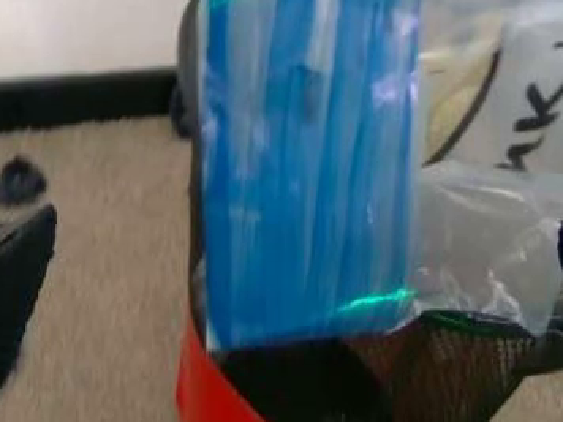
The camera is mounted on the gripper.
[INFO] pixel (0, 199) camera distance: 49.8 cm
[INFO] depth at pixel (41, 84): 54.3 cm
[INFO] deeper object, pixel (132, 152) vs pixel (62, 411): pixel (132, 152)
